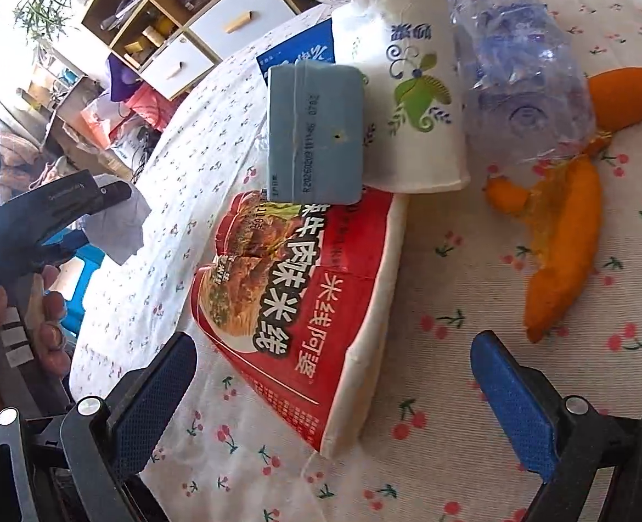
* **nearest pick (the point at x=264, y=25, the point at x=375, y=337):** the point at x=375, y=337
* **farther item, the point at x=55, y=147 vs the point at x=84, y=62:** the point at x=55, y=147
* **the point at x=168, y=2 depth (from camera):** 33.2 inches
